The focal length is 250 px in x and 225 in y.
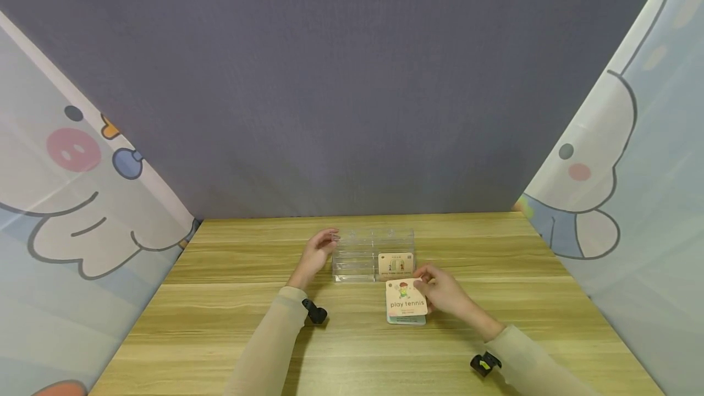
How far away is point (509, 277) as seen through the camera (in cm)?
57.4

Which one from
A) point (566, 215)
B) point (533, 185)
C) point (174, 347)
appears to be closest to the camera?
point (174, 347)

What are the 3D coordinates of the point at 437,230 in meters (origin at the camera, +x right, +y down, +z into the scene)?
(0.238, 0.104, 0.709)

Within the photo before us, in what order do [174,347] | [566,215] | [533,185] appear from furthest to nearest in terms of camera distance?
1. [533,185]
2. [566,215]
3. [174,347]

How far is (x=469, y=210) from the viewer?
2.458ft

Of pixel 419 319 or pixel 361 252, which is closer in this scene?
pixel 419 319

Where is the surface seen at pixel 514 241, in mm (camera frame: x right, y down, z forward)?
(436, 133, 674)

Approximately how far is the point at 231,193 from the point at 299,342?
45.0 centimetres

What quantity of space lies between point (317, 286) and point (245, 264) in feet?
0.696

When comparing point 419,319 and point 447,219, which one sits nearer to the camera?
point 419,319

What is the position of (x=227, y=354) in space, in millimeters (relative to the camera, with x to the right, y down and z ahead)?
(-246, 338, 482)

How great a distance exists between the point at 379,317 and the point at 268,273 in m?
0.301

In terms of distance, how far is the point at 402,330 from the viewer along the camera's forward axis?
20.00 inches

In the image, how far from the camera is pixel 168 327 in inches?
20.83

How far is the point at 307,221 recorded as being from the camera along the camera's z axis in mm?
768

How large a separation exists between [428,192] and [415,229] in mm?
122

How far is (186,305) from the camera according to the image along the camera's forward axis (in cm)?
56.7

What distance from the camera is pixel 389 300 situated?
1.751 feet

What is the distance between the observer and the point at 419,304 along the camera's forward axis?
50.0cm

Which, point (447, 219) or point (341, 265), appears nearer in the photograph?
point (341, 265)

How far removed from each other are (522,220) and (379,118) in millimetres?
562

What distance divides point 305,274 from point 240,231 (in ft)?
1.105

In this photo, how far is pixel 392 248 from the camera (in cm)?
60.5
